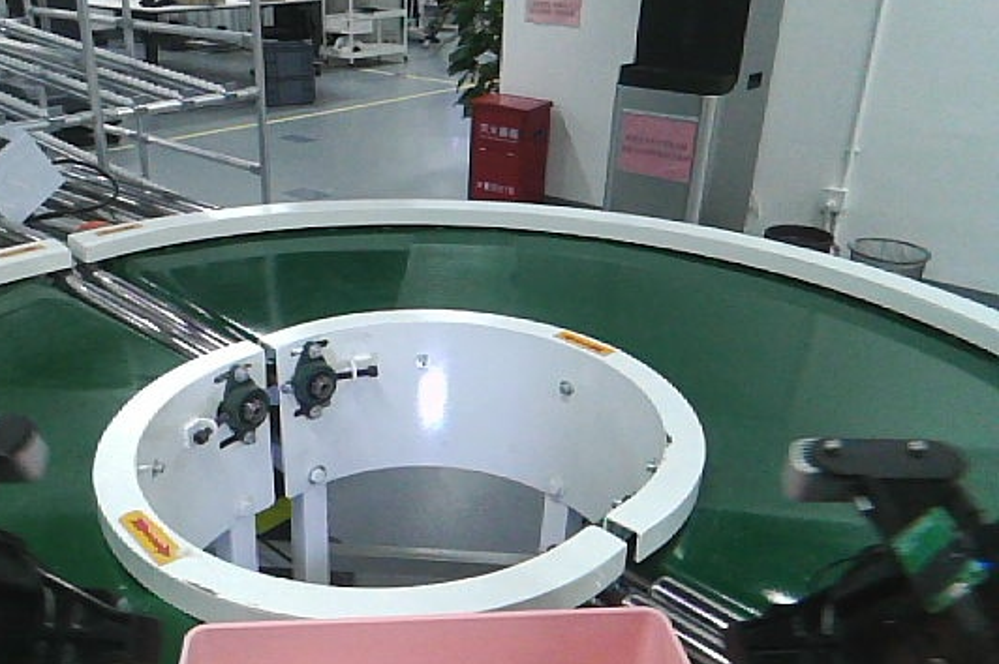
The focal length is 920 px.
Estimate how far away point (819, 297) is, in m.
1.45
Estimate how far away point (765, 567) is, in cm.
84.0
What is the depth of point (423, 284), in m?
1.49
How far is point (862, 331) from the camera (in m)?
1.35
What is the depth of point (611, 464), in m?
1.14
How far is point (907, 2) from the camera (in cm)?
302.8
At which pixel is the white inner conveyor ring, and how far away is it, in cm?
(194, 460), 109.2 cm
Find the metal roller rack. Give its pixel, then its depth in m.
(96, 57), 2.418 m
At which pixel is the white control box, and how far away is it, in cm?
(10, 171), 187.3 cm
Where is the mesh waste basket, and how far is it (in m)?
(915, 257), 3.283 m
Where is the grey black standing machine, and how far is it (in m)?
(669, 164), 3.281 m
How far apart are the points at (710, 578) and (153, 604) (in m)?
0.49
